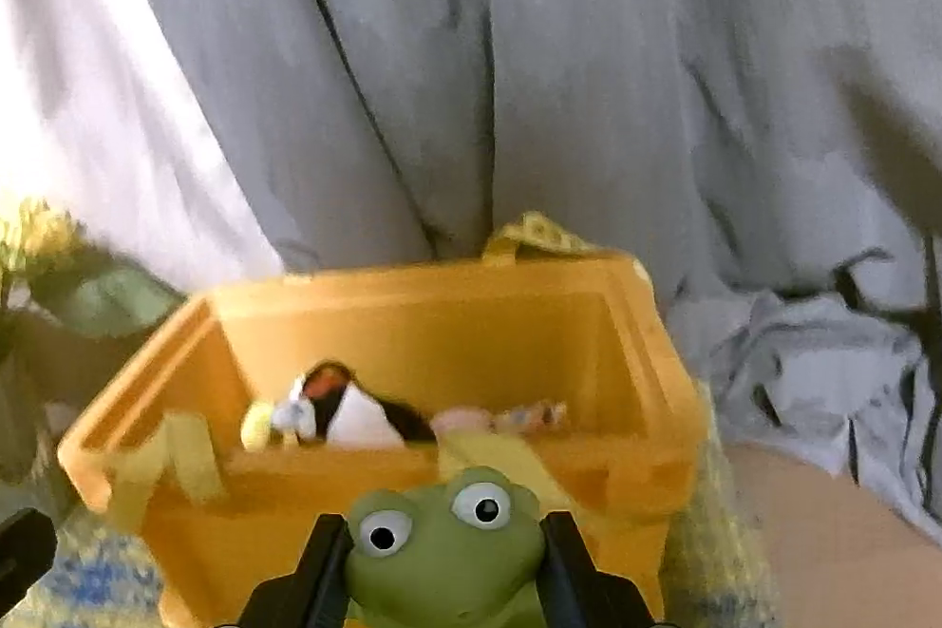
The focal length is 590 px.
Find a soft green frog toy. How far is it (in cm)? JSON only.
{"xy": [442, 567], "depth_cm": 10.0}
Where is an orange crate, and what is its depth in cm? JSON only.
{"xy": [494, 335], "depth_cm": 37.4}
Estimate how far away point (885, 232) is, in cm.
30.6
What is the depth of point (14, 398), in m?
0.321
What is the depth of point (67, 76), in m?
0.324
